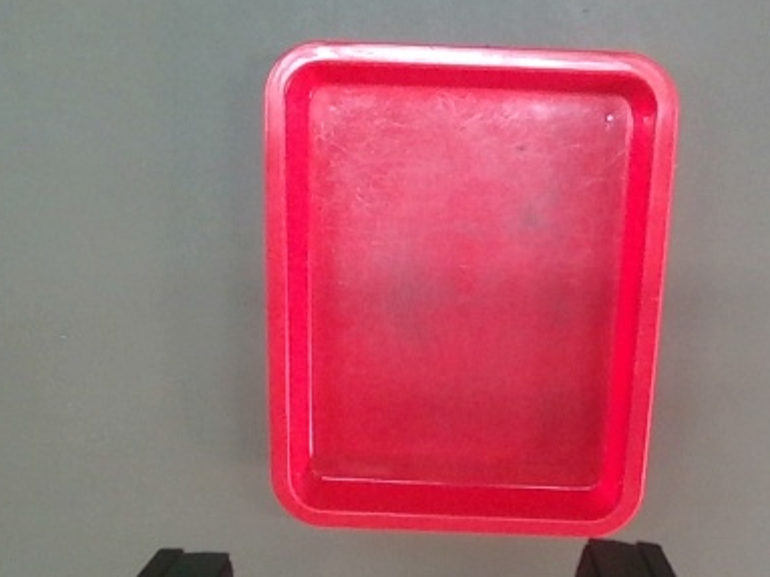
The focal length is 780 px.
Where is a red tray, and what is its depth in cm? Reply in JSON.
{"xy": [469, 196], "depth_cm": 53.9}
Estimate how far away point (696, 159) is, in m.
0.532
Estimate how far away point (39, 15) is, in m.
0.520
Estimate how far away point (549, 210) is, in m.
0.540
